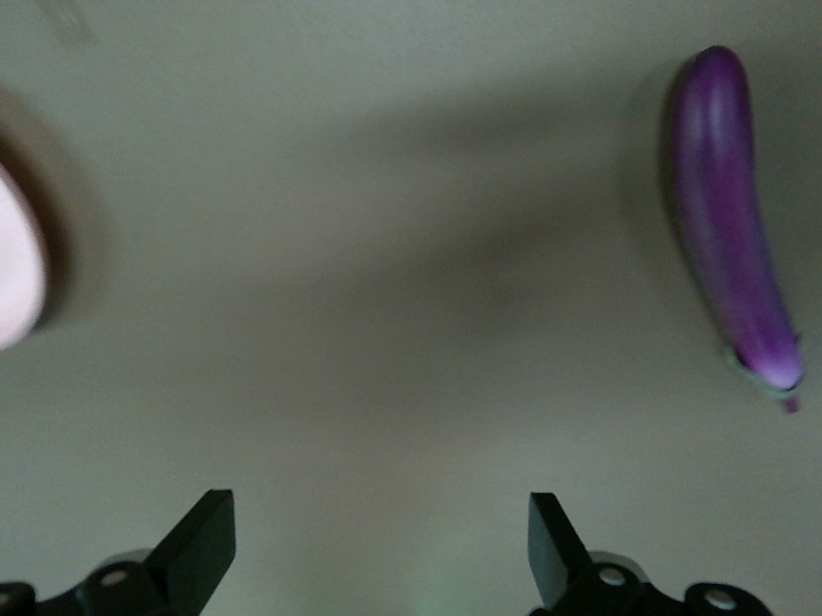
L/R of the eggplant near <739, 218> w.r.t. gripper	right
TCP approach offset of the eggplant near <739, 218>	12 centimeters
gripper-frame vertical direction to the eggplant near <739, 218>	up
